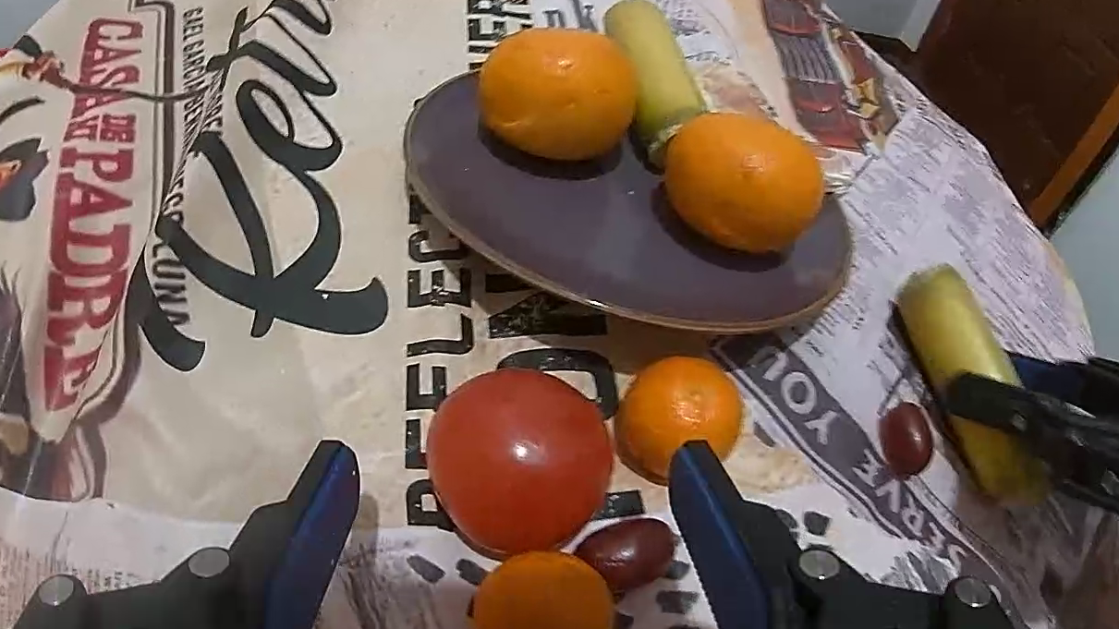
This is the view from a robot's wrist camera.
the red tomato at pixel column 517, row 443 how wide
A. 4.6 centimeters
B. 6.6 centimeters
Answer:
A
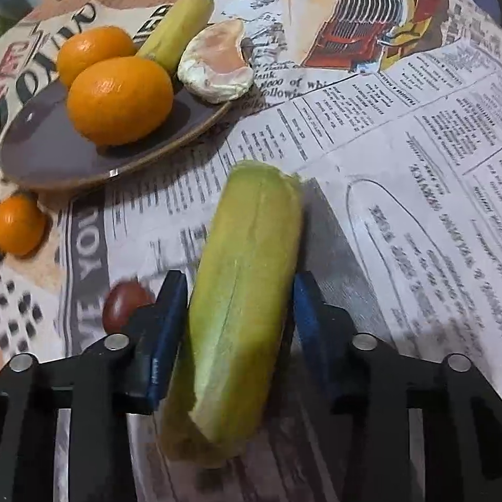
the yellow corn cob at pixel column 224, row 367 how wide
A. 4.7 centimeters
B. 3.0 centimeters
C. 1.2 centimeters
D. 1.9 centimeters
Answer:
B
